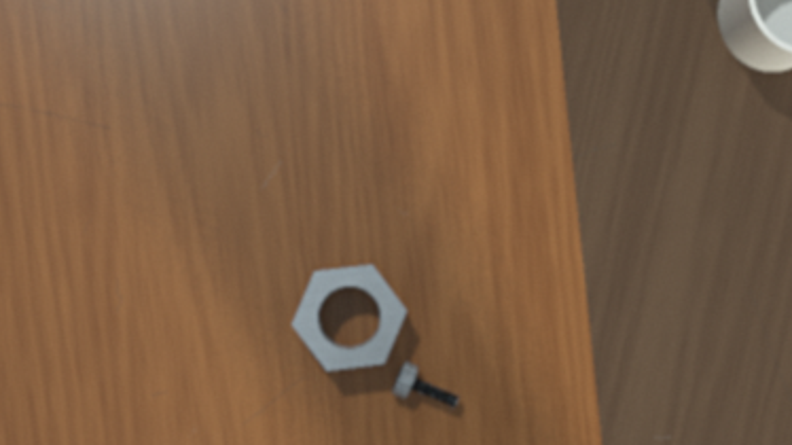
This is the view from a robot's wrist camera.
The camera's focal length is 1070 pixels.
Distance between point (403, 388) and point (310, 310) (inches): 2
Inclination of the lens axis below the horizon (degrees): 86
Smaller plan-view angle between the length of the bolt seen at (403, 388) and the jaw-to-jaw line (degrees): 23
